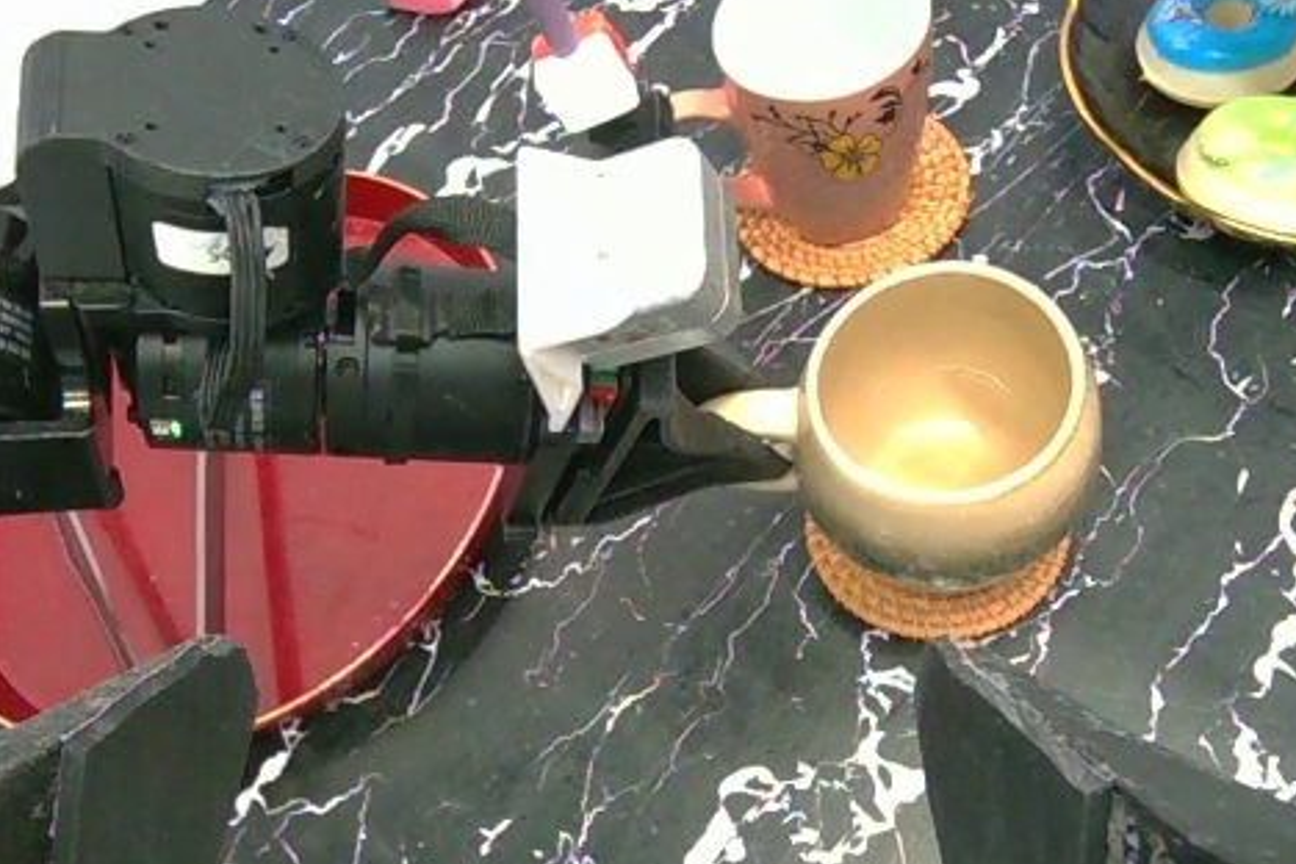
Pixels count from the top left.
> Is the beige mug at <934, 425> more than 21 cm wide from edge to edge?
No
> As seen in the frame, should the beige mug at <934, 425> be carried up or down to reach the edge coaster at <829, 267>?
up
